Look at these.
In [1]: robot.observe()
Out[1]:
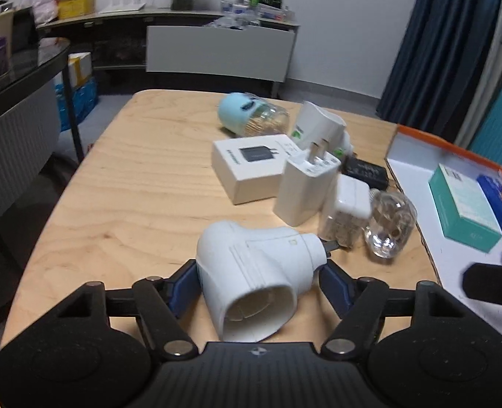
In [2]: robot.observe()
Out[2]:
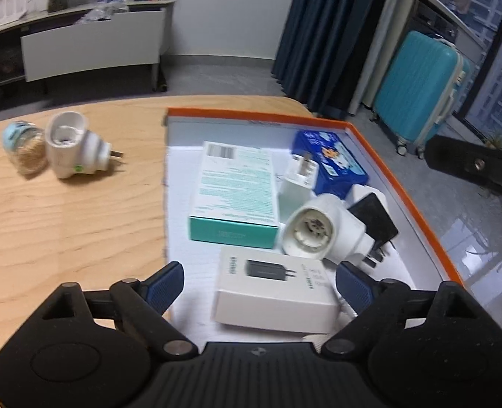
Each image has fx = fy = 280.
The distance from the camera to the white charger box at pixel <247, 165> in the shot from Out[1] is 213 mm.
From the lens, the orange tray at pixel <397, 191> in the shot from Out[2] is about 254 mm away.
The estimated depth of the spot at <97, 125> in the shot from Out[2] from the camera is 308 mm.
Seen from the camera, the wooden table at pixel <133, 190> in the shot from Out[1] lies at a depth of 211 mm.
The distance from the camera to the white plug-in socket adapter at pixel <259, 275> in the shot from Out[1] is 107 mm.
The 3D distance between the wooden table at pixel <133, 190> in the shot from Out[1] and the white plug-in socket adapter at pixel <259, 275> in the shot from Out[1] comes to 149 mm.
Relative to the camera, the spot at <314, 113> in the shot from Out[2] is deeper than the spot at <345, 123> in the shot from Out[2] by 951 mm.
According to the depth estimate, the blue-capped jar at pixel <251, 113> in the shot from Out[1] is 258 mm from the camera.
